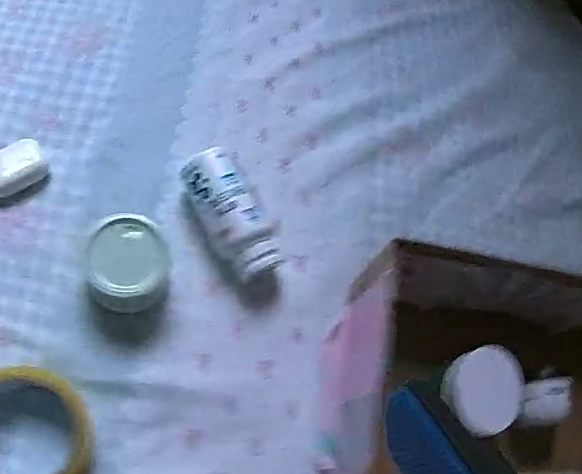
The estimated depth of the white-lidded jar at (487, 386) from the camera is 38.1 centimetres.
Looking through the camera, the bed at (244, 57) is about 51.5 centimetres away.
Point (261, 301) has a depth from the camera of 42.5 centimetres.
